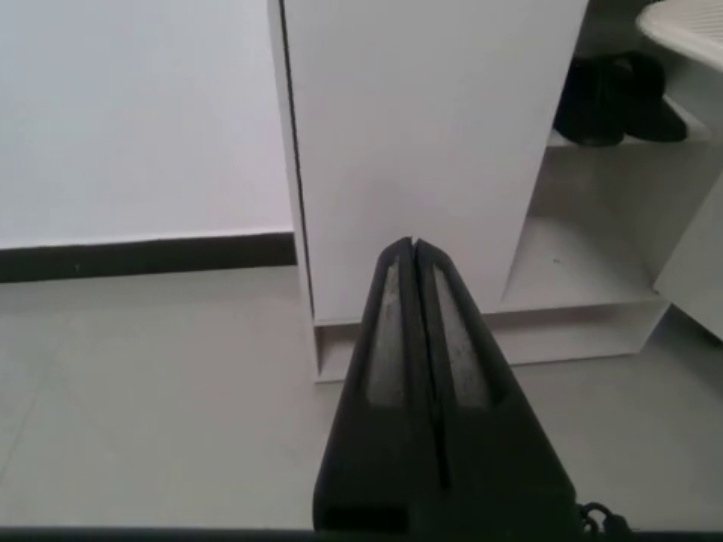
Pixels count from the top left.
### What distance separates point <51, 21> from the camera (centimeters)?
~58 cm

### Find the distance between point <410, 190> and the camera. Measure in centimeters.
~47 cm

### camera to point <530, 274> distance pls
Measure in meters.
~0.67 m

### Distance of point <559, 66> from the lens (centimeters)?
~41 cm

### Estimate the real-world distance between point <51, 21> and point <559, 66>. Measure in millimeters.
~563 mm

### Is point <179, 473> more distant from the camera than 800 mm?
no

